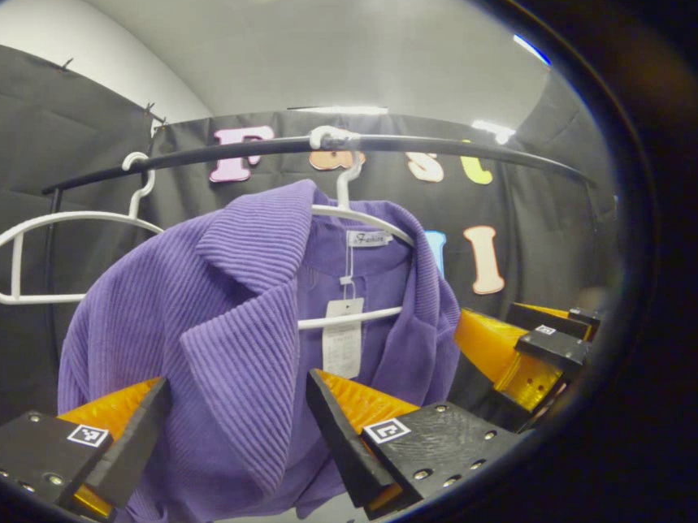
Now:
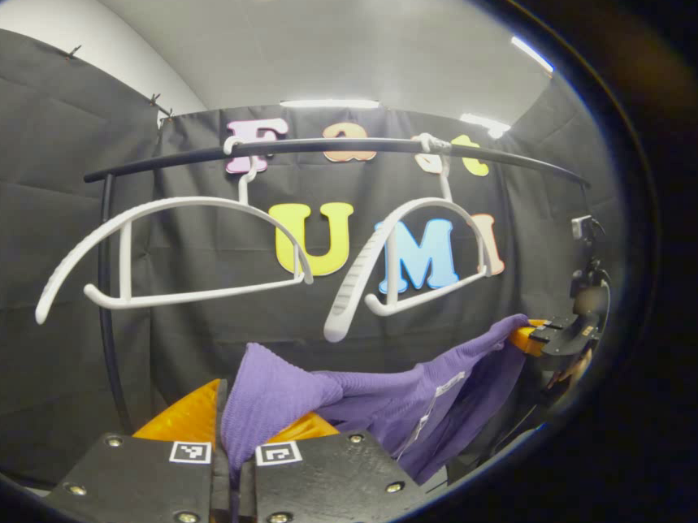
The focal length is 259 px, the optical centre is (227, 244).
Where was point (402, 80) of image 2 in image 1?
[408, 86]
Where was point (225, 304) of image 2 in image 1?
hidden
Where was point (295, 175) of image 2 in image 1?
[277, 184]
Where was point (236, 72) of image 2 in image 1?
[240, 79]
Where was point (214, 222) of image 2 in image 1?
hidden
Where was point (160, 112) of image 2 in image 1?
[155, 121]
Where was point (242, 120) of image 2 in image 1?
[230, 128]
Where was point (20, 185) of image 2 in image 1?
[12, 192]
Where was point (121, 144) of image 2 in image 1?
[111, 154]
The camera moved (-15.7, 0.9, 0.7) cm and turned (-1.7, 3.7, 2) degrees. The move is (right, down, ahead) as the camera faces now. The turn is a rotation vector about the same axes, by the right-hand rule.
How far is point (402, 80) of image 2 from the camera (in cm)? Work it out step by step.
In image 1: (408, 86)
Lens distortion: too large to triangulate
Depth by eye ≈ 165.5 cm
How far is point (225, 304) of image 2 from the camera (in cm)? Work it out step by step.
In image 1: hidden, so can't triangulate
Depth by eye ≈ 87.8 cm
